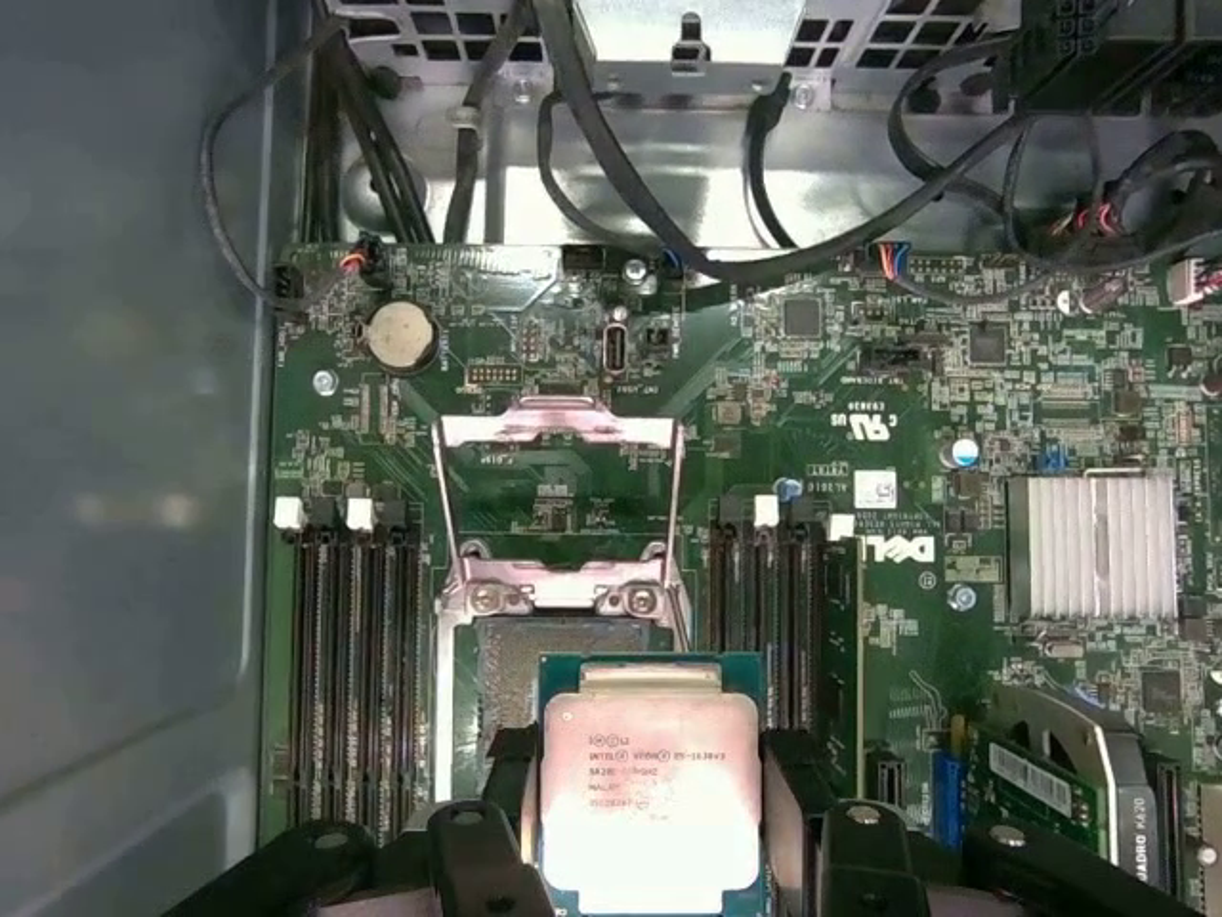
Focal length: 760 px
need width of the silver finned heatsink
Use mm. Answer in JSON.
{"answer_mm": 50}
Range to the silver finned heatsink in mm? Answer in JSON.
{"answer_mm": 223}
